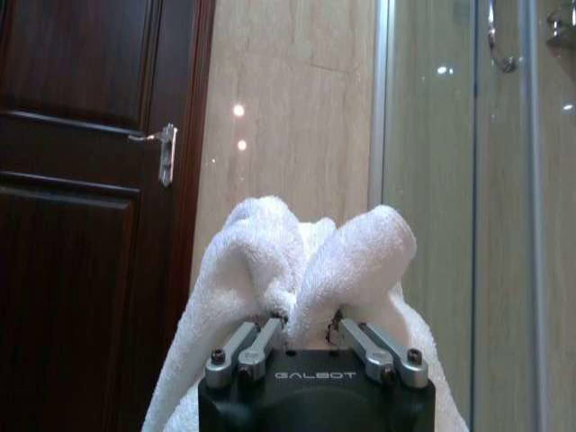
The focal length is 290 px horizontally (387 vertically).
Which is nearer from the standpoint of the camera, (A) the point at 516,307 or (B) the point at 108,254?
(A) the point at 516,307

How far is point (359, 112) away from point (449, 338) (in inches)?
23.62

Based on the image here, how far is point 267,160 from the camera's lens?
2.934 ft

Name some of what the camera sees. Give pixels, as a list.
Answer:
- cloth (306,271)

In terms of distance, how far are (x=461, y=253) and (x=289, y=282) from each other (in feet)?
1.62

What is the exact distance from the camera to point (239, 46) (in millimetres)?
907

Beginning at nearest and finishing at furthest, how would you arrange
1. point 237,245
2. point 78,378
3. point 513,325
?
point 237,245
point 513,325
point 78,378

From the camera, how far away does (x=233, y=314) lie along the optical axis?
196mm

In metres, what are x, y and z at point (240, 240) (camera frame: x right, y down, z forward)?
(-0.035, 0.009, 0.199)

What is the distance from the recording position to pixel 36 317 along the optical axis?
846 mm

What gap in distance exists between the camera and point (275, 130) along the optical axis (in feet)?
2.97

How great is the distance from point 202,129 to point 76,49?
18.95 inches

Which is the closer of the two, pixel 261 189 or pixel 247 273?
pixel 247 273

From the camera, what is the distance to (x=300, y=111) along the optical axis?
0.93 m

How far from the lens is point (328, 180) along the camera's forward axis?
92.5cm

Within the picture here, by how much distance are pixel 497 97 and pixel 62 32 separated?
3.958ft

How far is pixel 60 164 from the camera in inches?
34.73

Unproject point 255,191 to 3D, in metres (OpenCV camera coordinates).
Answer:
(-0.111, -0.070, 0.879)
